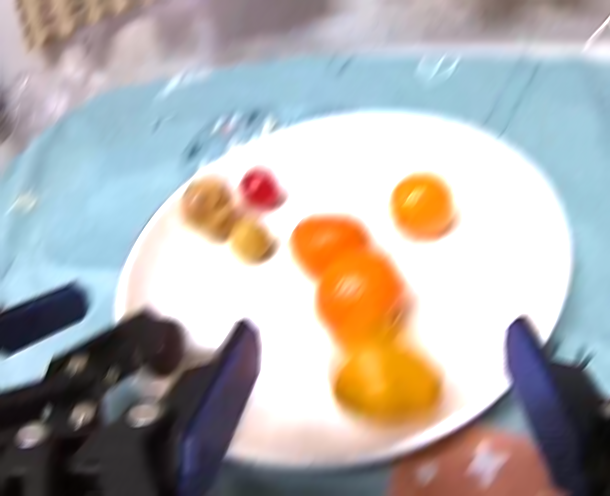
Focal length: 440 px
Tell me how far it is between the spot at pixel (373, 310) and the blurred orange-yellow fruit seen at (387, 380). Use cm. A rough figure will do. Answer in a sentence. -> That's roughly 4 cm.
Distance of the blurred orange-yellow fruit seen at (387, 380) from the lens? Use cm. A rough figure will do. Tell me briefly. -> Maybe 16 cm.
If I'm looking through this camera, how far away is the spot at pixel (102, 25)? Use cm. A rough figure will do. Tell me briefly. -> Estimated at 102 cm.
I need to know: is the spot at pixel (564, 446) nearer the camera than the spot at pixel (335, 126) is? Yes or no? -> yes
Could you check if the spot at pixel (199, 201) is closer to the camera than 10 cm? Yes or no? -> no
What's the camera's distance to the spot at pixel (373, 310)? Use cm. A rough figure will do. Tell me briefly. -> Around 19 cm.
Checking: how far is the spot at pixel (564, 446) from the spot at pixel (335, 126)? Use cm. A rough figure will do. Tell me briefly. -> About 29 cm, straight-line.
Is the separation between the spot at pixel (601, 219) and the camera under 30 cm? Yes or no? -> yes
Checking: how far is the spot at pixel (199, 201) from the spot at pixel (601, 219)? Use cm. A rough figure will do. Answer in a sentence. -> That's roughly 26 cm.
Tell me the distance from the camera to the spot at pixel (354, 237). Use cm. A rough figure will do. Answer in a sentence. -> That's 22 cm.
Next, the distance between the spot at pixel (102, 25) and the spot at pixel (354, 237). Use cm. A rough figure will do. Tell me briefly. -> Straight line: 118 cm.
